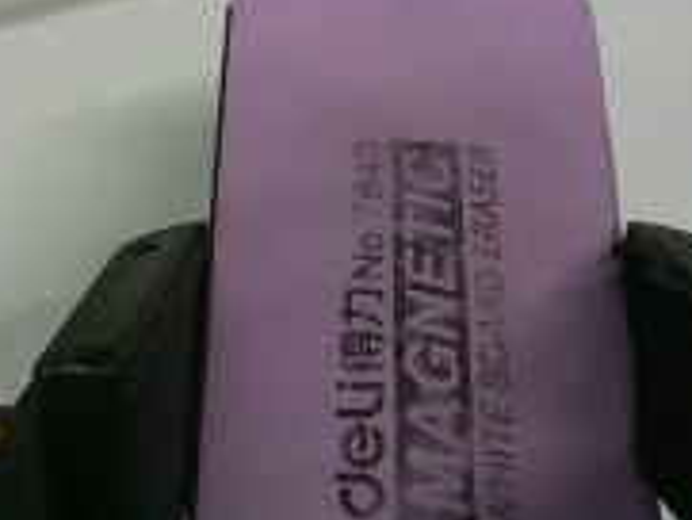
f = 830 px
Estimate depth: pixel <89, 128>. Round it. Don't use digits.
Sixteen centimetres.

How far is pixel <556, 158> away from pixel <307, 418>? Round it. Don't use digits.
Four centimetres.

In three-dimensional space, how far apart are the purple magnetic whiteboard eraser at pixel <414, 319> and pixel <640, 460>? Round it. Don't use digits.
Three centimetres.

